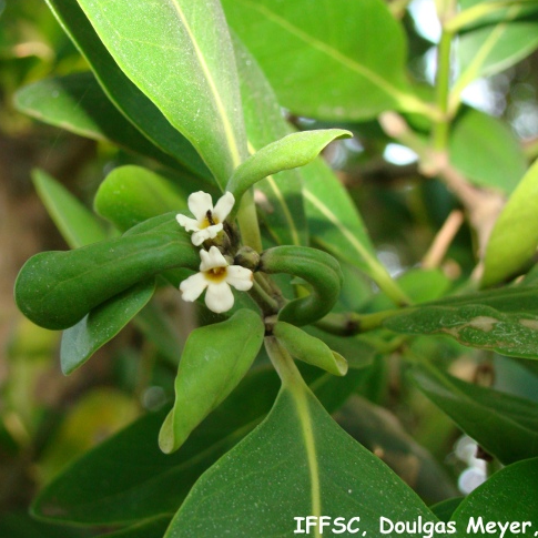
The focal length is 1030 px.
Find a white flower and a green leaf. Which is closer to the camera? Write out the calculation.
White flower: at (216, 281), depth ≈ 9.3 cm
Green leaf: at (162, 470), depth ≈ 13.0 cm
Depths: 9.3 < 13.0
Answer: white flower
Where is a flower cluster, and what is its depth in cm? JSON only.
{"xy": [213, 256], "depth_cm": 9.1}
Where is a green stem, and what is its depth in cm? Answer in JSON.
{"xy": [443, 93], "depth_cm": 15.9}
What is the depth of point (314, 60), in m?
0.149
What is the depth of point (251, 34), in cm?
14.2
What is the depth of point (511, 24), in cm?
16.5
